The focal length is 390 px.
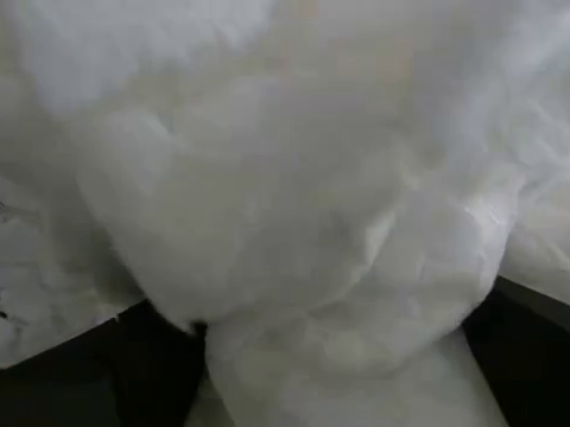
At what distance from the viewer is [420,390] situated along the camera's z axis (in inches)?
2.76

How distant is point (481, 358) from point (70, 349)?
85 millimetres

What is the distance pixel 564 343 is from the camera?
0.064 meters

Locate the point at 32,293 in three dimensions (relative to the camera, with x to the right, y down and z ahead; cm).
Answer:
(-5.9, 1.9, 9.3)

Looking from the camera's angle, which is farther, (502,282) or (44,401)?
(502,282)

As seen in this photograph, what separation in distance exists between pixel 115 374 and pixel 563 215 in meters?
0.112

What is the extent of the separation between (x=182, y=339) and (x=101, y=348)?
2.0 centimetres

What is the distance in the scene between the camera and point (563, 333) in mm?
65

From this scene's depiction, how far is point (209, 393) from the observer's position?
0.273ft

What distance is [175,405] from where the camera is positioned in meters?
0.080

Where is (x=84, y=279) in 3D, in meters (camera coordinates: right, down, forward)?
(-0.049, 0.016, 0.096)

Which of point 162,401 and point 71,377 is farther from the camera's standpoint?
point 162,401

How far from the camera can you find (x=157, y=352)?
0.072 meters

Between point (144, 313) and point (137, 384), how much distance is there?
0.014 meters

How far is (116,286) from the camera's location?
0.318ft

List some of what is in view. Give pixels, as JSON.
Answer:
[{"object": "white cloth", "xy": [335, 345]}]

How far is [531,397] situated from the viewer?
73mm
